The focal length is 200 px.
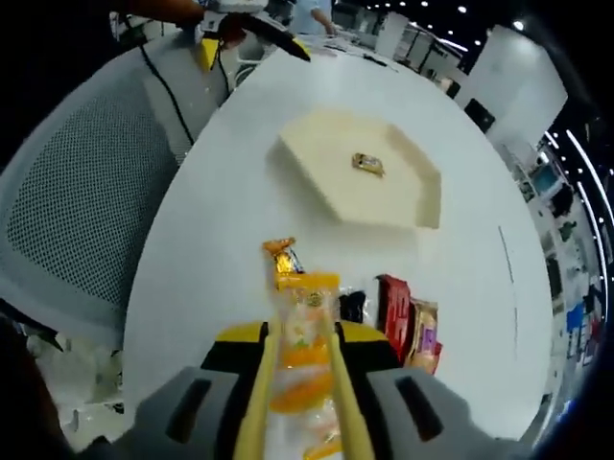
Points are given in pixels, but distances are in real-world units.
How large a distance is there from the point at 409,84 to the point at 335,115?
0.768 meters

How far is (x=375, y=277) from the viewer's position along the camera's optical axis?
176 mm

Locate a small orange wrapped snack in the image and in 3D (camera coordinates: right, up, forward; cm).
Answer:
(281, 262), at (-1.7, -2.1, 15.8)

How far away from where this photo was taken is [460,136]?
1.506 feet

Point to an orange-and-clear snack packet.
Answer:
(305, 321)

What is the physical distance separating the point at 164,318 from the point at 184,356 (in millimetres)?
35

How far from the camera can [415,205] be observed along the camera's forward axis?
8.79 inches

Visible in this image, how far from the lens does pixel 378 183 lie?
0.227 m

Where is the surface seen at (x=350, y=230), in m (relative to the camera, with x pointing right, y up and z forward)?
(0.047, 0.005, 0.194)

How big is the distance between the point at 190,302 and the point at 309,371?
10.6cm

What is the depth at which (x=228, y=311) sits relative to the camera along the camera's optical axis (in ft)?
0.459

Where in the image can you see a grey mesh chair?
(77,211)

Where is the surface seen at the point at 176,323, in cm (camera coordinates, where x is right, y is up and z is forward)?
(-10.0, -6.9, 12.5)

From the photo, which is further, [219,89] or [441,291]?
[219,89]

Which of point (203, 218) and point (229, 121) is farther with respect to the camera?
point (229, 121)

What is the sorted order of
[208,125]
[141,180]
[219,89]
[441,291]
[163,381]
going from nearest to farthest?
[163,381], [141,180], [441,291], [208,125], [219,89]

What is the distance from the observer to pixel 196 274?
147 millimetres

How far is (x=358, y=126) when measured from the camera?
26.7 cm

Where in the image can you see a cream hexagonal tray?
[321,187]

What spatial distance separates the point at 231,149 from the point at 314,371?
24.1cm

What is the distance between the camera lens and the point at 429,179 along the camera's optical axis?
238 mm
